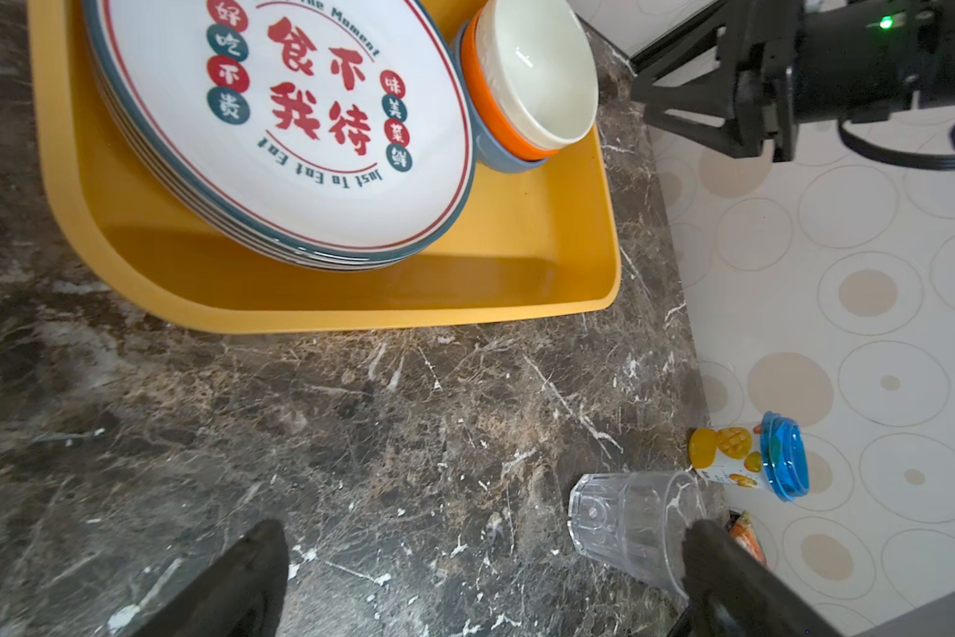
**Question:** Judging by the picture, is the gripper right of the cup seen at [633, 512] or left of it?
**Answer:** Left

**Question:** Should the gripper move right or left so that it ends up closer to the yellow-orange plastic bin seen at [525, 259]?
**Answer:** Right

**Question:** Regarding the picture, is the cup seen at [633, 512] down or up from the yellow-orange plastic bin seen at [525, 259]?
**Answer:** Down

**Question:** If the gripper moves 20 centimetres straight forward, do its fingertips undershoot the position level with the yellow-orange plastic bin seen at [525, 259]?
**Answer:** Yes

